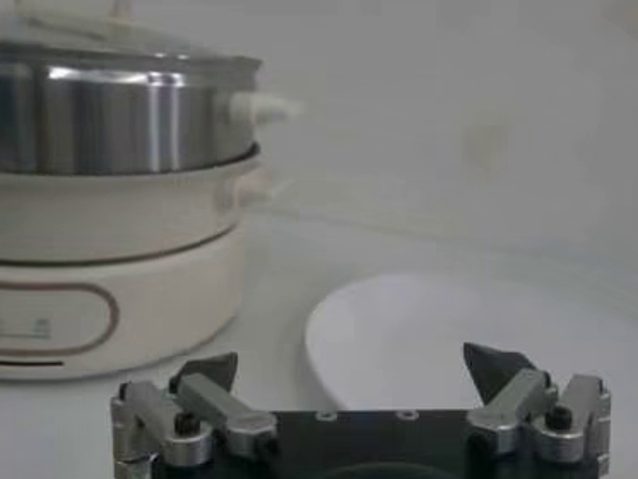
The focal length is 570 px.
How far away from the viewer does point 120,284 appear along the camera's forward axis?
37.7cm

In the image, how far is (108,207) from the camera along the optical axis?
0.355 metres

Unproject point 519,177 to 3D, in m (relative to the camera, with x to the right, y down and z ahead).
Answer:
(0.265, -0.083, 0.742)

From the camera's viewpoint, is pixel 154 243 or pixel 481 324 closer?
pixel 154 243

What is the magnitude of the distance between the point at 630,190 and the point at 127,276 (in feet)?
2.097

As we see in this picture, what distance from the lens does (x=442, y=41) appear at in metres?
0.711

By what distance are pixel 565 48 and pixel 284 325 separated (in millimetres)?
493

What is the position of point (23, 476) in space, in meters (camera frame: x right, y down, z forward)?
(-0.165, 0.131, 0.315)

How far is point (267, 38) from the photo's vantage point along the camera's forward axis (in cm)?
75.6

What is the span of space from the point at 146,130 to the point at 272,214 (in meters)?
0.462

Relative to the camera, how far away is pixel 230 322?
505 mm

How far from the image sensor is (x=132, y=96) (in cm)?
34.0

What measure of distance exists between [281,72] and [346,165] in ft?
0.502

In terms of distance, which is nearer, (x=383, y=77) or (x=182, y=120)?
(x=182, y=120)

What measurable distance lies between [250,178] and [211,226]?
4.6cm

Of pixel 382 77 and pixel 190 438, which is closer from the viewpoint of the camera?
pixel 190 438

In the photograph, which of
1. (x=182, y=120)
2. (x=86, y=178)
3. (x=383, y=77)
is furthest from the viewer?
(x=383, y=77)

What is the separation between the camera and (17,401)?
0.375 metres

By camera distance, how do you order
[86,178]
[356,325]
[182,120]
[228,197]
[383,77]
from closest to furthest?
[86,178], [182,120], [228,197], [356,325], [383,77]

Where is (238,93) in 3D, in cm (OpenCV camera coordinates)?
(-5.8, -10.6, 40.8)

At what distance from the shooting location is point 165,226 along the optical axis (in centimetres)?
38.6

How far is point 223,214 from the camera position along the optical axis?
16.97 inches

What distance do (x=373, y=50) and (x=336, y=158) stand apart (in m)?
0.151
